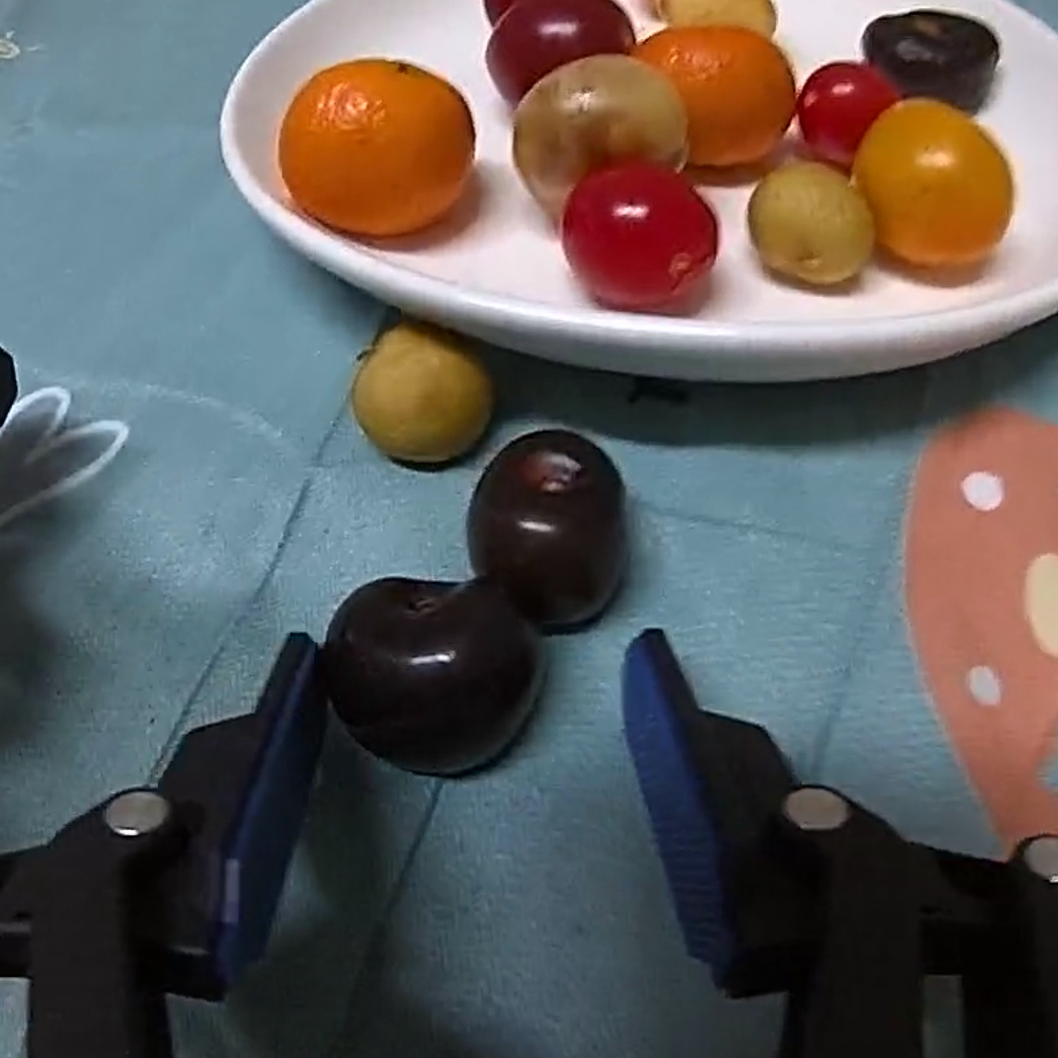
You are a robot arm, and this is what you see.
- Based on the image, is the yellow-green fruit at (423,400) more than 1.5 cm across?
- yep
- The white plate at (437,34) won't move. To reach it, does the yellow-green fruit at (423,400) go up or down in the image?
- up
- If the robot picked up the dark fruit at (543,521) and carried it to the white plate at (437,34), would that object end up farther from the camera or closer to it than where it started?
- farther
- From where the camera sits, is the white plate at (437,34) farther or closer than the yellow-green fruit at (423,400)?
- farther
